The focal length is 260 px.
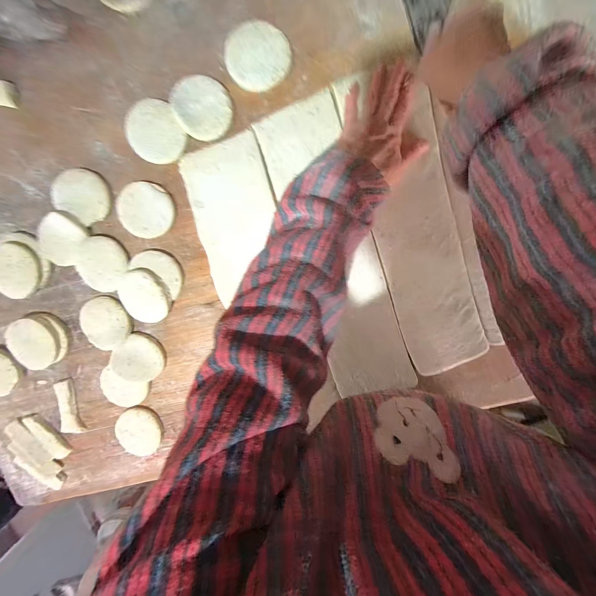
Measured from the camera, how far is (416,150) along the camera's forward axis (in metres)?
0.33

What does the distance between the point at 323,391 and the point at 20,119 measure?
56.6cm

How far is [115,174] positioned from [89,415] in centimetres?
39.1

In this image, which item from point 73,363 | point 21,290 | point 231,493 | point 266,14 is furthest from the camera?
point 73,363

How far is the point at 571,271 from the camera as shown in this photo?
16.0 cm

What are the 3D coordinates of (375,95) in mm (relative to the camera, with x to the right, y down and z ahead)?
(94, -247, 318)

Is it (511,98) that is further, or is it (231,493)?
(511,98)

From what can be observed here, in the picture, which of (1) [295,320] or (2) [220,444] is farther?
(1) [295,320]

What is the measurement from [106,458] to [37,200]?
1.426 feet

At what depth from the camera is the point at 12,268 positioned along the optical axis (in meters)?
0.38

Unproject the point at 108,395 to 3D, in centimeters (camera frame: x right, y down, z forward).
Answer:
(-30.7, 15.8, 42.2)

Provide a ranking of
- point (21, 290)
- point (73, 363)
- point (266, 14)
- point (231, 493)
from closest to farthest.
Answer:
point (231, 493) → point (266, 14) → point (21, 290) → point (73, 363)

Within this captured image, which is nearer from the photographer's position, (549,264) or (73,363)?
(549,264)

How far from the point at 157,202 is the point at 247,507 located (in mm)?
369

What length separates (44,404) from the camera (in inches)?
17.32

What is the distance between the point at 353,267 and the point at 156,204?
28.6 cm

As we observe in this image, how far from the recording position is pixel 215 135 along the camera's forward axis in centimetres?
34.7

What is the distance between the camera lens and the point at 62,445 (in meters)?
0.45

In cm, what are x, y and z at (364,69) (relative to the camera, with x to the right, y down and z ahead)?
(8.3, -28.5, 32.7)

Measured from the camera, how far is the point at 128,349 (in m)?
0.40

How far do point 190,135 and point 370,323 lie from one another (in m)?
0.35

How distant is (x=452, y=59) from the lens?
23.2 centimetres

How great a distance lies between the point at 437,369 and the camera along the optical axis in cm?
38.5
